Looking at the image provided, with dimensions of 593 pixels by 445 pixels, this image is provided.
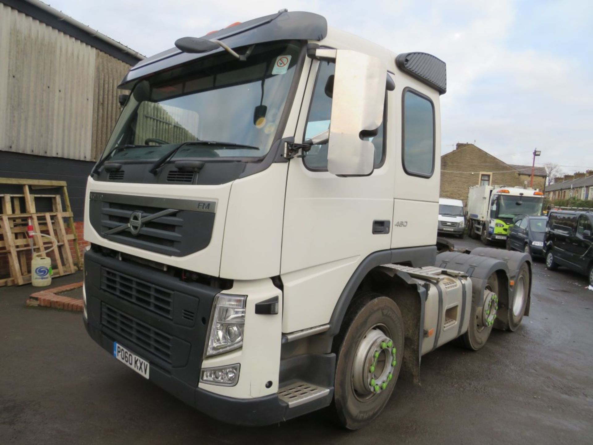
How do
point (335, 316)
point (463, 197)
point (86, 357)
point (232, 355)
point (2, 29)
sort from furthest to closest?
point (463, 197)
point (2, 29)
point (86, 357)
point (335, 316)
point (232, 355)

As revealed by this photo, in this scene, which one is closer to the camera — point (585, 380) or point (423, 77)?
point (423, 77)

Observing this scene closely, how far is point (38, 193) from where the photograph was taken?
695 cm

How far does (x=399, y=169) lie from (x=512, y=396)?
254 cm

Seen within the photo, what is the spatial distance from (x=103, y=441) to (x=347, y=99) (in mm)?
2784

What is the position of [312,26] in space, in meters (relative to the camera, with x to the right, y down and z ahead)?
(0.09, -1.17, 2.46)

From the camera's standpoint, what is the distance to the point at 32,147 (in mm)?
6664

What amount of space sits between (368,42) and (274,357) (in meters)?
2.34

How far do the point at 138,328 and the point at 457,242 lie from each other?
20.5 metres

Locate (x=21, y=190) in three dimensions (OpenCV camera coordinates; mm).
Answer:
(-4414, -509, 6645)

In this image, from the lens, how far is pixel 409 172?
11.5 ft

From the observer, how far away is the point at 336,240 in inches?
110

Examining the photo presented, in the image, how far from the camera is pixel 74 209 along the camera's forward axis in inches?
302

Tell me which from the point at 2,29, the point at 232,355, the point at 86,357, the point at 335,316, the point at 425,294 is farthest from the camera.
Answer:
the point at 2,29

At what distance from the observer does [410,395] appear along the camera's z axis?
3893 mm

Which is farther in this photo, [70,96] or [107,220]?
[70,96]

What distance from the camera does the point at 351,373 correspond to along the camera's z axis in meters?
2.96

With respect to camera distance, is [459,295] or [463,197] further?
[463,197]

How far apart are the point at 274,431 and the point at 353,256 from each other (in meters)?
1.45

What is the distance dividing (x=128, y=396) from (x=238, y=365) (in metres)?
1.79

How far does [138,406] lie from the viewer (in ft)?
11.0

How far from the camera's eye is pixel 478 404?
3.78 metres

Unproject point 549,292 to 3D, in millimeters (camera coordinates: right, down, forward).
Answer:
(5695, 1581, 9305)
